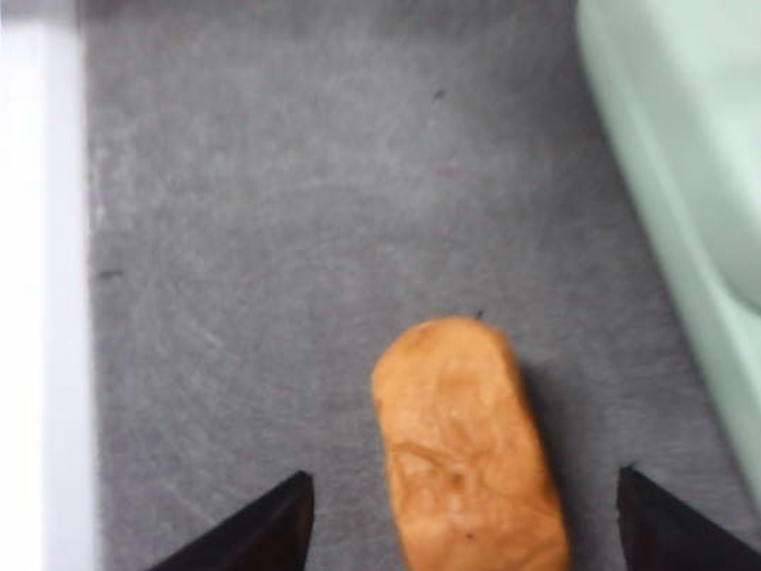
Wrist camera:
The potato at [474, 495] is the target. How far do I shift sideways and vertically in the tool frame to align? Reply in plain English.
In the end effector's frame, pointing the fingers straight at the potato at [474, 495] calls for a shift of 0.002m right and 0.034m down.

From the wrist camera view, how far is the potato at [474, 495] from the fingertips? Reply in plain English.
Distance from the claw tips to the potato at [474, 495] is estimated at 0.058m.

